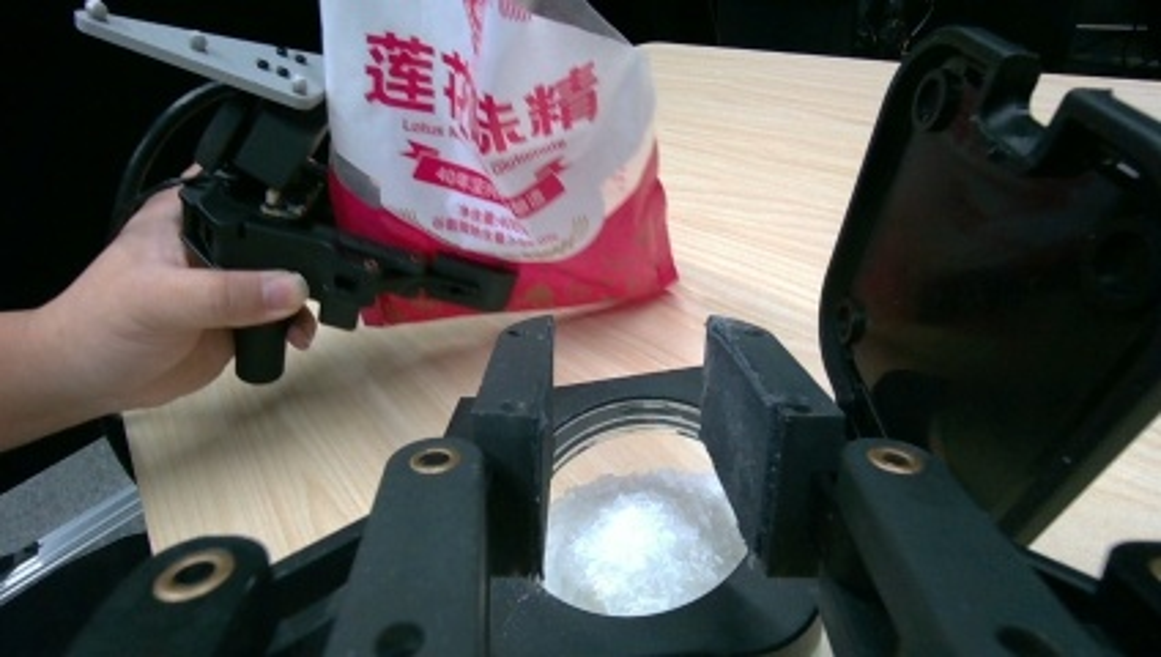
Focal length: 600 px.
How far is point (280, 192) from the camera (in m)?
0.239
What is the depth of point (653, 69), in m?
0.598
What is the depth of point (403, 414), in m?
0.291
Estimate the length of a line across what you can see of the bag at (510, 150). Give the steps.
True size ≈ 12.8 cm
Edge pixels: (331, 159), (656, 144)
Apparent size = √((656 - 331)² + (159 - 144)²) = 325 px
